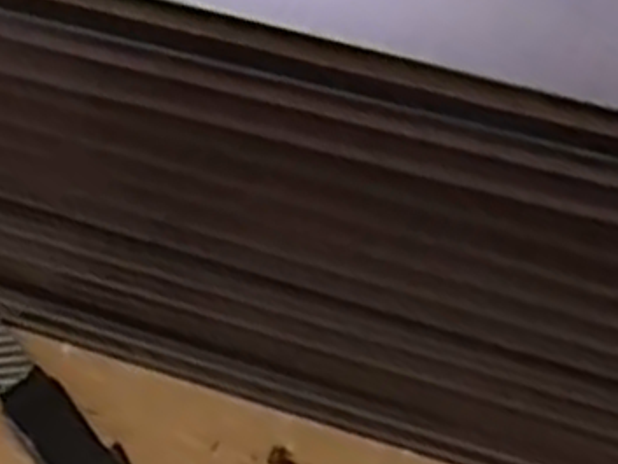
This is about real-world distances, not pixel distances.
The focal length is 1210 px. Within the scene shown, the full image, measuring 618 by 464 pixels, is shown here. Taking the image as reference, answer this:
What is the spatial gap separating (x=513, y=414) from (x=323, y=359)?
0.217 feet

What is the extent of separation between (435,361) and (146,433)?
0.102 metres

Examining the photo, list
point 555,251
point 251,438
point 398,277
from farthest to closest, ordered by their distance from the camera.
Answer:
point 251,438, point 398,277, point 555,251

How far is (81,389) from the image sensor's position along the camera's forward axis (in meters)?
0.421

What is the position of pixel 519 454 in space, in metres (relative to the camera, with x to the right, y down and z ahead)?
(0.071, 0.075, 0.421)

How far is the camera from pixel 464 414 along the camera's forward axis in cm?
42.0

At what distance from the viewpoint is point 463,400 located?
41.7 cm

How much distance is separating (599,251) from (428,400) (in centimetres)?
10.4

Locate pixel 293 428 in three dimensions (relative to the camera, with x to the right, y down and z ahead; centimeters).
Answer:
(-0.6, 6.9, 42.9)

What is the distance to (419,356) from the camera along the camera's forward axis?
1.348 feet

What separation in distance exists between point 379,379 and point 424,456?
32mm

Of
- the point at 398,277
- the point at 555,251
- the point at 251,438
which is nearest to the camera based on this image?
the point at 555,251

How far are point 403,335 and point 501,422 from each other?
0.151 feet

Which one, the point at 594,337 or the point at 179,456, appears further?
the point at 179,456

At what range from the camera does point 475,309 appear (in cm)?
38.3

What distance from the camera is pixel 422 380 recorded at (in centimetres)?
41.8

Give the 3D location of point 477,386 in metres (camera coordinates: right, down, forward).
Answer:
(0.055, 0.051, 0.411)

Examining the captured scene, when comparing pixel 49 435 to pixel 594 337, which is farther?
pixel 49 435

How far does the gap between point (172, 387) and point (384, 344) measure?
79 millimetres

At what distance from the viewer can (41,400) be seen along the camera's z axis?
1.364 feet

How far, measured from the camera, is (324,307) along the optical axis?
0.409 m

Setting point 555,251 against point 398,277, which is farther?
point 398,277

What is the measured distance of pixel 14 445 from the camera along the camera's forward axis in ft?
1.342
